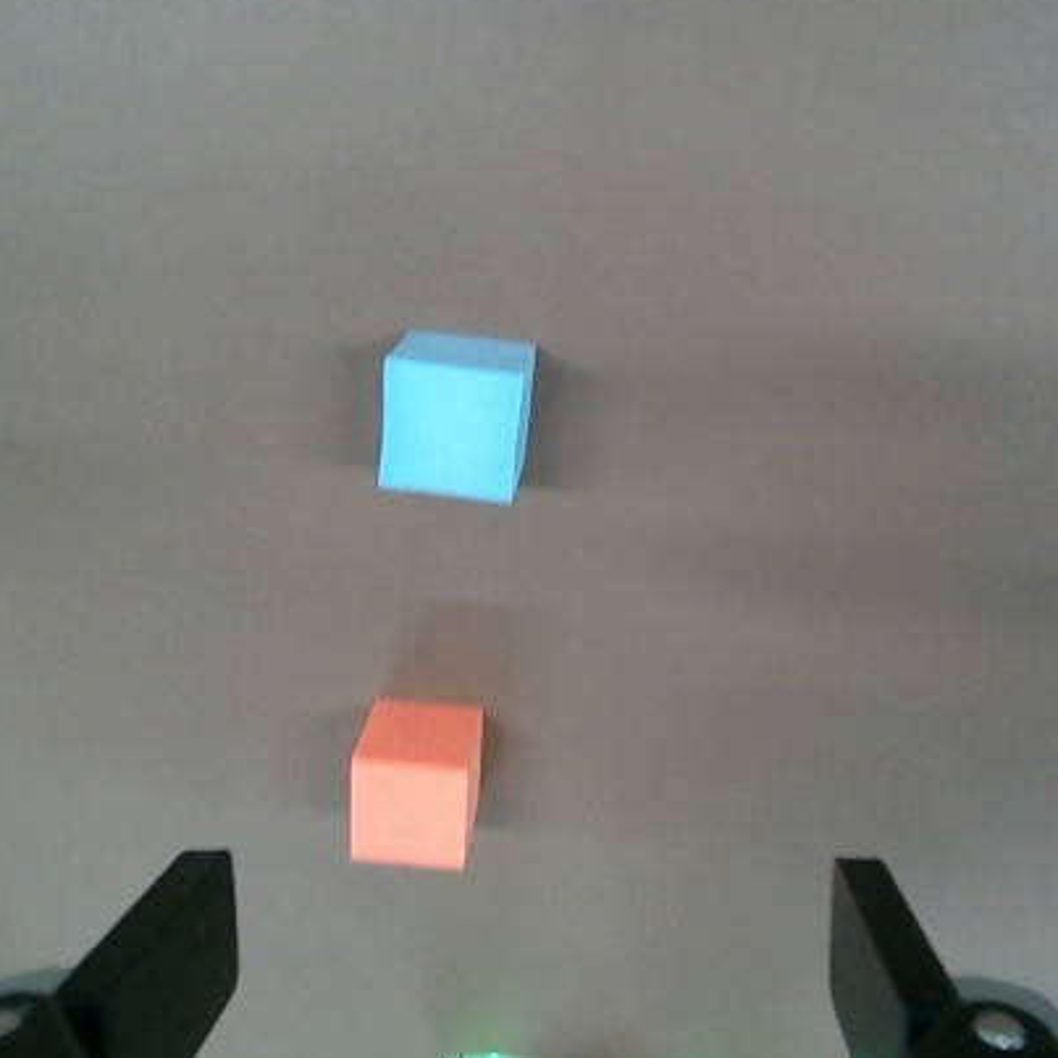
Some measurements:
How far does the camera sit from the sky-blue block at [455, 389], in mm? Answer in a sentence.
Along the camera's viewing axis, the sky-blue block at [455, 389] is 444 mm out.

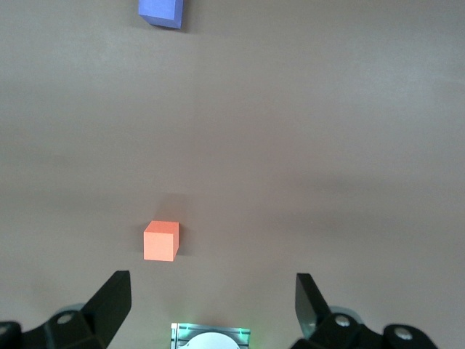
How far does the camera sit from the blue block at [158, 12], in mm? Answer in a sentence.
Along the camera's viewing axis, the blue block at [158, 12] is 460 mm out.

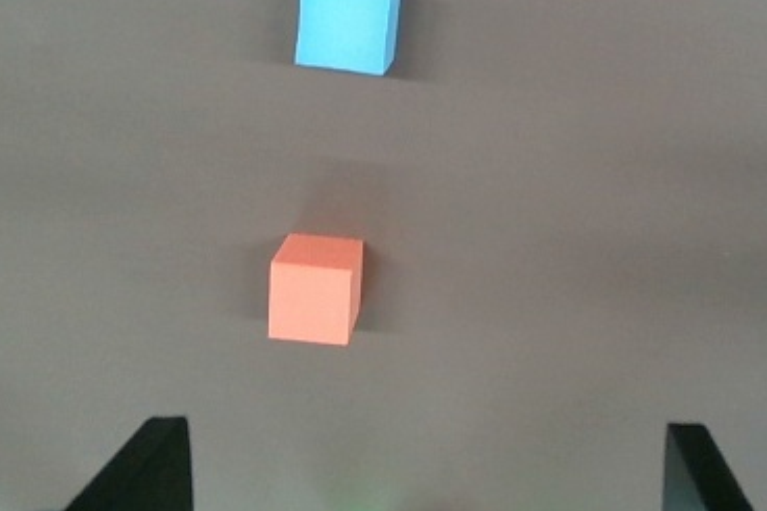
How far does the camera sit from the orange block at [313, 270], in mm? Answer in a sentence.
Along the camera's viewing axis, the orange block at [313, 270] is 595 mm out.

